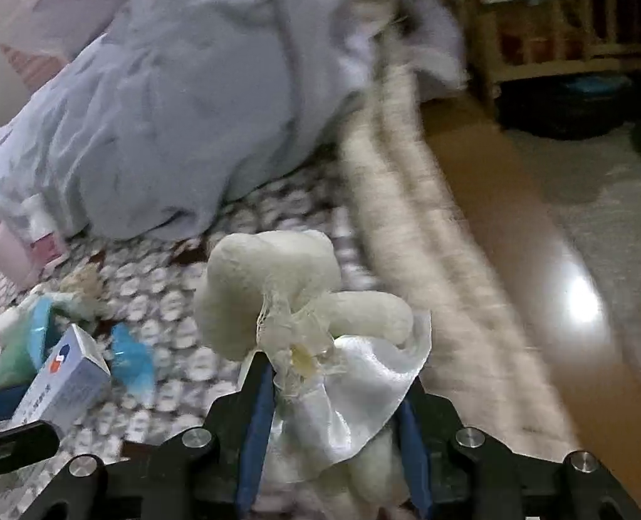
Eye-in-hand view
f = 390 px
rumpled grey-blue duvet (x, y):
(208,86)
Euclidean distance point (316,205) to point (94,12):
0.436 m
small cream plush toy (x, y):
(296,298)
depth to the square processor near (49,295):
not in view
